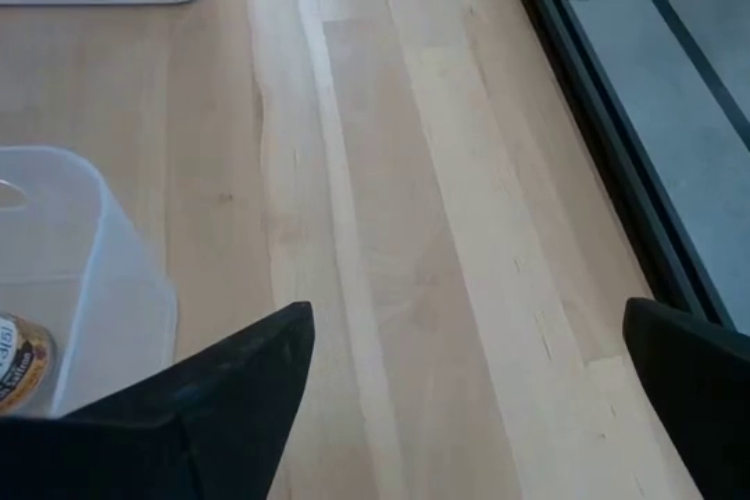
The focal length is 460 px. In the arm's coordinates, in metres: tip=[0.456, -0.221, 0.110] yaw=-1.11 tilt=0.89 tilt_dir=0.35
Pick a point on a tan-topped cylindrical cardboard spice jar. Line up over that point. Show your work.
Tan-topped cylindrical cardboard spice jar: at (15, 347)
Where the gripper would land: (413, 409)
Gap right in the image ≈ -0.152 m
Gap up in the image ≈ 0.013 m
Image right, in the arm's axes = (cos(yaw), sin(yaw)) = (cos(-1.11), sin(-1.11)) = (0.445, -0.896)
Image up, in the arm's axes = (-sin(yaw), cos(yaw)) = (0.896, 0.445)
Move = gap right × image right + gap up × image up = -0.152 × (0.445, -0.896) + 0.013 × (0.896, 0.445) = (-0.056, 0.142) m
New position = tip + move = (0.456, -0.221) + (-0.056, 0.142) = (0.400, -0.079) m
Distance to move = √((-0.056)² + 0.142²) = 0.153 m
Already lined up (within 0.02 m)? 0.153 ≥ 0.02, so no
